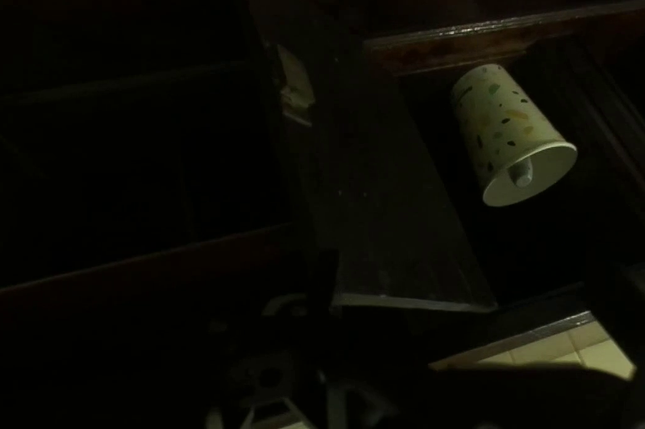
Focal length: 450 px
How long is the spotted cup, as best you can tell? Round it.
13 centimeters
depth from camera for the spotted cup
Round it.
37 centimeters
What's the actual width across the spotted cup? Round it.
7 centimeters
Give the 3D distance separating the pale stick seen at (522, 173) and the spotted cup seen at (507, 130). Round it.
4 centimeters
